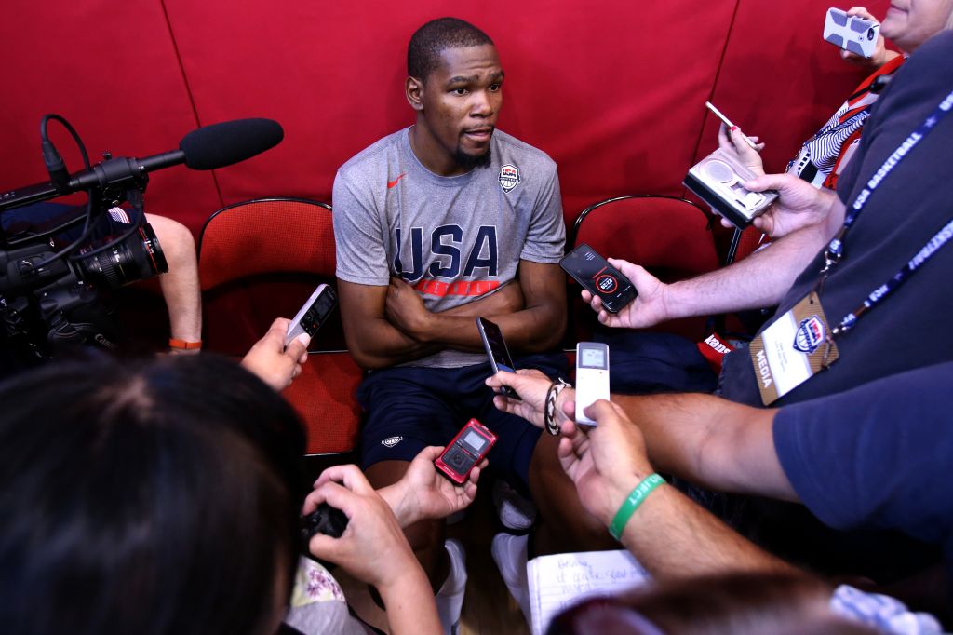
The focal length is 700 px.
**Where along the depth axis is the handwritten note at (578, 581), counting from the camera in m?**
0.866

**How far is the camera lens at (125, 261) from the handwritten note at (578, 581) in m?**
0.815

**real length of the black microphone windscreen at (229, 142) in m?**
0.161

